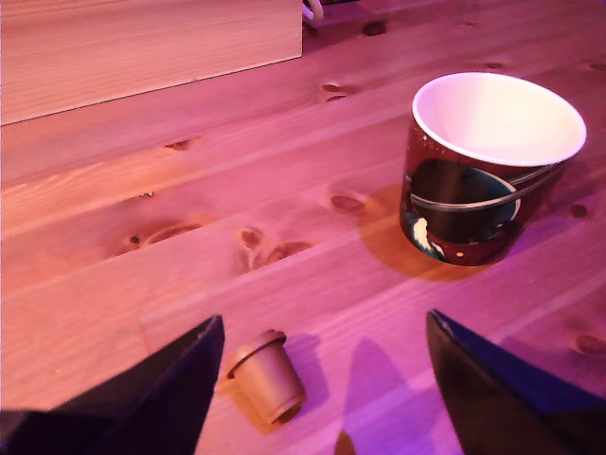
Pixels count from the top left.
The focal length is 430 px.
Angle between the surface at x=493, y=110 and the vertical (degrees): 9
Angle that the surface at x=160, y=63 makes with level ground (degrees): 88
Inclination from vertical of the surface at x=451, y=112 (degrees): 15
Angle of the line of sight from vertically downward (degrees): 43
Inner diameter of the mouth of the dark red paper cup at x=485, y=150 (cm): 7.6
